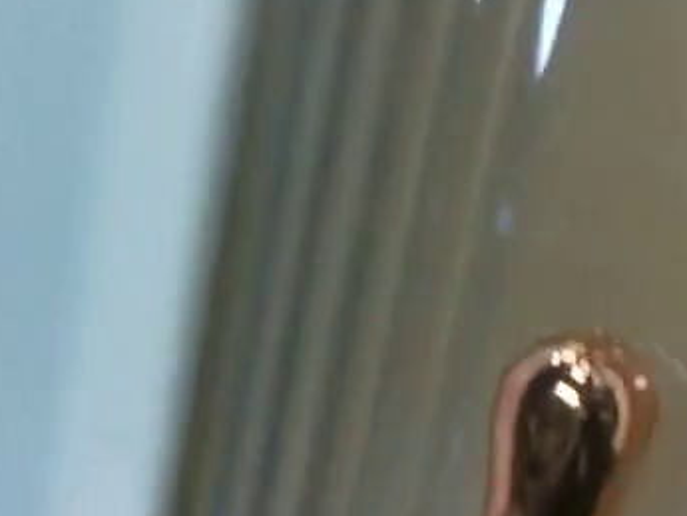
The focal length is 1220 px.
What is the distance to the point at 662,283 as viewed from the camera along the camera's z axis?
0.398 metres

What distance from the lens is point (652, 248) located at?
0.399m

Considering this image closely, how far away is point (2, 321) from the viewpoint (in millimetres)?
401

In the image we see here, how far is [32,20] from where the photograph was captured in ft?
1.196

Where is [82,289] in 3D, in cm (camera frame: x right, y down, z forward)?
(-8.9, 1.1, 41.3)

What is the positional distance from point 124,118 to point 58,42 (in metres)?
0.034

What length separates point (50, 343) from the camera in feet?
1.355

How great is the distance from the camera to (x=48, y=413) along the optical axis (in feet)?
1.382

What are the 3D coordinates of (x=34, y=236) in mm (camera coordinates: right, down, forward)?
(-101, -7, 397)

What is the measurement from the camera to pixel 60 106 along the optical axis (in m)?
0.381

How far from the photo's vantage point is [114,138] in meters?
0.396

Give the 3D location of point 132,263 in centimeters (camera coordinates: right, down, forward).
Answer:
(-7.3, 0.2, 41.9)

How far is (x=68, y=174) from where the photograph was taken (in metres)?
0.394
